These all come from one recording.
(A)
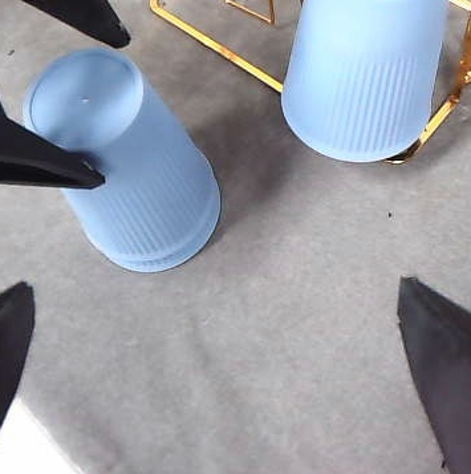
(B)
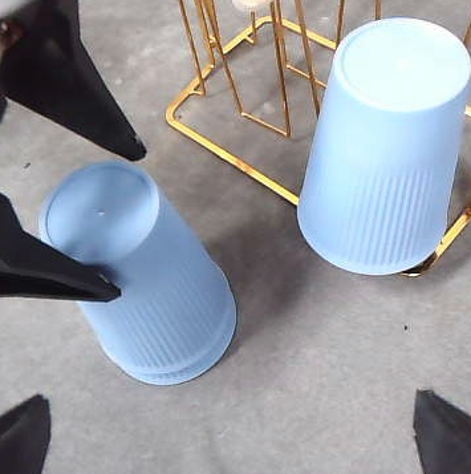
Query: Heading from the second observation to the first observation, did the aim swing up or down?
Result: down
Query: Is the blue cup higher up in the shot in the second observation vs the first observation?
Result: no
